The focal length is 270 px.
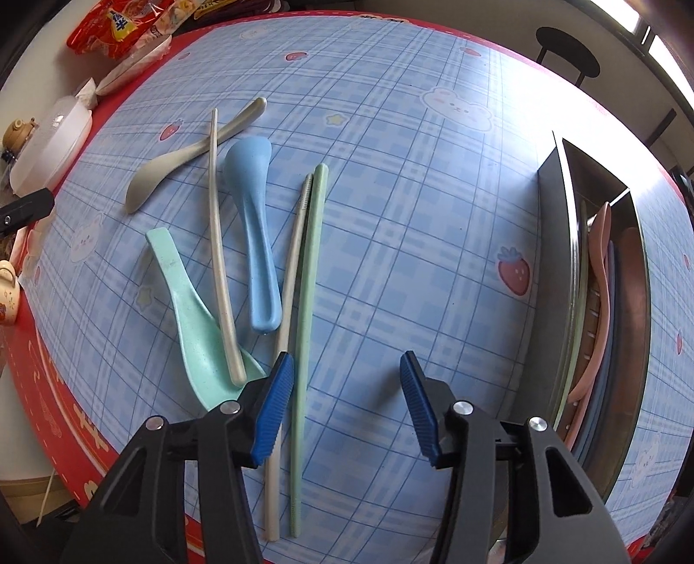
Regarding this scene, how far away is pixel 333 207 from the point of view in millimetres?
155

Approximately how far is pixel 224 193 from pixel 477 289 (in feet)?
0.57

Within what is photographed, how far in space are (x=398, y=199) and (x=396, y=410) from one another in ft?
0.40

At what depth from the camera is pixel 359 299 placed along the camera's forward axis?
0.14 m

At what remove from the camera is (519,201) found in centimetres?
15.2

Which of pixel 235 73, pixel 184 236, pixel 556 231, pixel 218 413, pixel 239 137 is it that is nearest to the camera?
pixel 218 413

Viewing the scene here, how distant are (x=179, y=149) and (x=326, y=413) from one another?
24.2cm

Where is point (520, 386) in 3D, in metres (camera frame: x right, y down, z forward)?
(0.099, 0.056, 0.120)

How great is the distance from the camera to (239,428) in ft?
0.23

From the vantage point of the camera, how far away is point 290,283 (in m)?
0.14

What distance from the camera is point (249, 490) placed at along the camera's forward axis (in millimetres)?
113

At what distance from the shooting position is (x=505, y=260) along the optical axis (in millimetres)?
141

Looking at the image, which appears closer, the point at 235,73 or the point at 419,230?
the point at 419,230

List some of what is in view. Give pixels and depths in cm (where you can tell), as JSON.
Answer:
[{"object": "pink spoon", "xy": [601, 277]}, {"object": "blue plaid tablecloth", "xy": [411, 195], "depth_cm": 15.5}, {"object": "grey chopstick", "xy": [288, 303], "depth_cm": 13.8}, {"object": "beige spoon", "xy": [191, 152], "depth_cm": 16.9}, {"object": "blue spoon", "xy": [256, 224], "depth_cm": 14.5}, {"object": "beige chopstick", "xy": [219, 243], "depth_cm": 14.3}]

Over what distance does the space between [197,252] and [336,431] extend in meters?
0.14

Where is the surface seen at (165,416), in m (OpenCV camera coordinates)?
(-0.113, 0.081, 0.126)

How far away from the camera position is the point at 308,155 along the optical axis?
0.551ft

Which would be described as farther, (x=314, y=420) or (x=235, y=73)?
(x=235, y=73)
